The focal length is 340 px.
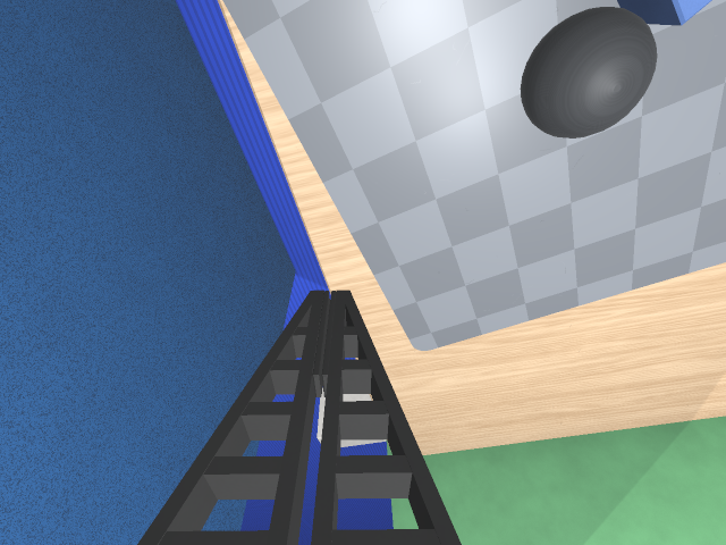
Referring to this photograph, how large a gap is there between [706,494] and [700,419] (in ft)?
0.37

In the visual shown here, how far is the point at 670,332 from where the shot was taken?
38.9 cm

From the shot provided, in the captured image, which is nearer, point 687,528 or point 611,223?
point 611,223

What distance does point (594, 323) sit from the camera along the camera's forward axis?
376 mm

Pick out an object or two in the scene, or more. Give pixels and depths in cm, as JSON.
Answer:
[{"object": "ball", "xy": [589, 72], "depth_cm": 17.1}]

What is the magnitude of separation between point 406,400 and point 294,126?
369 millimetres

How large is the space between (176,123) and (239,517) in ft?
2.23

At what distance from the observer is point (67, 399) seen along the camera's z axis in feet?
1.08

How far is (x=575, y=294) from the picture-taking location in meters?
0.35

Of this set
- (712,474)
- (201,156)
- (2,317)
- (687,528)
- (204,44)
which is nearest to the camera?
(2,317)

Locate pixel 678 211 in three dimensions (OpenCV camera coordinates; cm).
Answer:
(27.1, -5.2, 29.2)

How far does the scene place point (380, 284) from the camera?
333 millimetres

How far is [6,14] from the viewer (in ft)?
1.13

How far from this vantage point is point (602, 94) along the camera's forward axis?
175 millimetres

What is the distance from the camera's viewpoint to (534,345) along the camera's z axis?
1.304 feet

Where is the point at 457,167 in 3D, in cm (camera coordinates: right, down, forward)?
(7.3, -8.1, 26.3)

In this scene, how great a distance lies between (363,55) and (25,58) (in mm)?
387

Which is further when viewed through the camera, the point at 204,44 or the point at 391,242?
the point at 204,44
